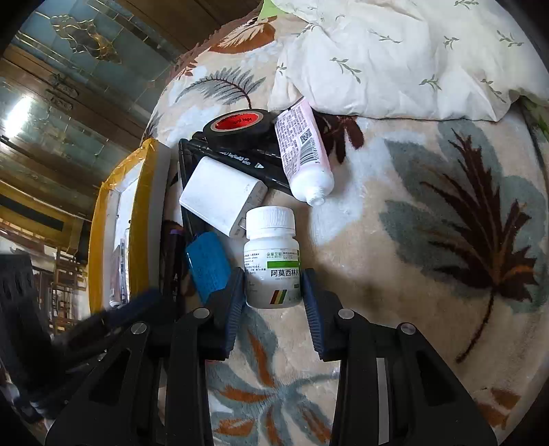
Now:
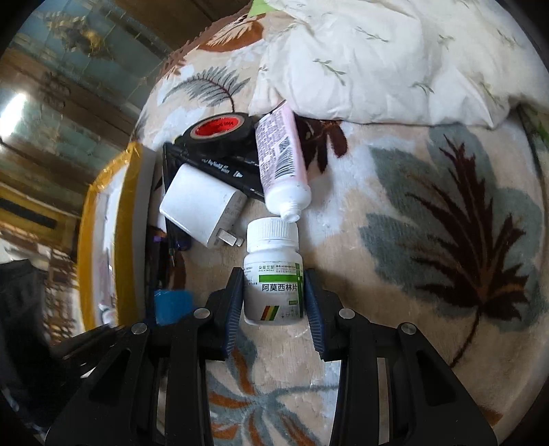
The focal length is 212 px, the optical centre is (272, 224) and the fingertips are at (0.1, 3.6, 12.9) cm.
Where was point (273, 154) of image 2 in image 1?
[295, 145]
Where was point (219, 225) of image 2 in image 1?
[241, 214]
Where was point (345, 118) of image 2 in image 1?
[360, 113]
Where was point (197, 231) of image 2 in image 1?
[219, 220]
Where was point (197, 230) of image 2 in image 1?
[219, 220]
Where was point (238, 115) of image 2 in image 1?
[257, 111]
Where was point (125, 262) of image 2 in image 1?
[139, 256]
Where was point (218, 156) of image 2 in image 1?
[239, 149]
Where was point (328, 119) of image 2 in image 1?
[345, 114]
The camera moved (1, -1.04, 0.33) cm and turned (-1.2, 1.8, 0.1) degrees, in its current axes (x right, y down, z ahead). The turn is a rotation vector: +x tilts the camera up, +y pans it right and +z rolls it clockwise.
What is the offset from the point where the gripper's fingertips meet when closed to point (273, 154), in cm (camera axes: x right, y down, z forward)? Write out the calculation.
Match in image 1: (295, 145)
Lens distortion: too large to triangulate
Depth by eye ≈ 12.7 cm
Right of the camera ≈ 0.0 cm
Down from the camera ≈ -4.4 cm
Offset = (right, down, depth) - fingertips = (0.0, -4.4, 12.7) - (0.1, 3.6, 12.9) = (-0.1, -8.0, -0.2) cm
Between the fingers? no
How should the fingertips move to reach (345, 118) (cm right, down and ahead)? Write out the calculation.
Match in image 1: (360, 113)
Lens distortion: too large to triangulate
Depth by eye ≈ 12.2 cm
Right of the camera ≈ 4.8 cm
Down from the camera ≈ -7.1 cm
Offset = (right, down, depth) - fingertips = (4.8, -7.1, 12.2) - (0.1, 3.6, 12.9) = (4.7, -10.7, -0.7) cm
Between the fingers? no
